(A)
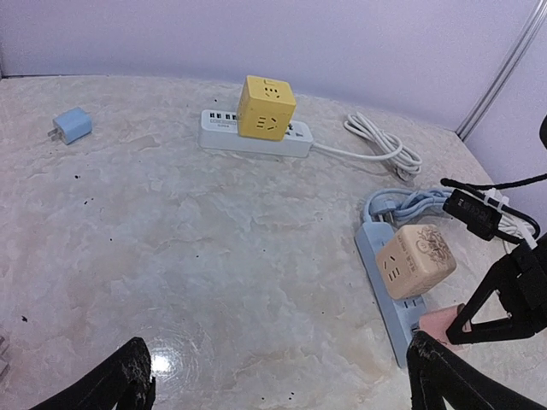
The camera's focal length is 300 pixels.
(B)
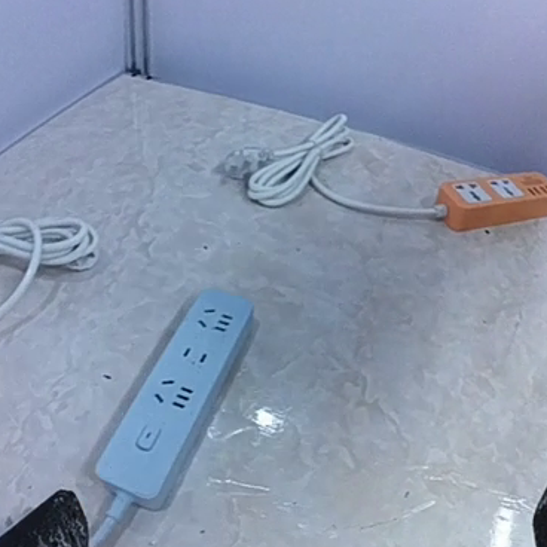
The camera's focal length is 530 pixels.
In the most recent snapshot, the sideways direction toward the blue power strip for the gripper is left.
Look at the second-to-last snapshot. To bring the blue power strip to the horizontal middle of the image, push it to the left.
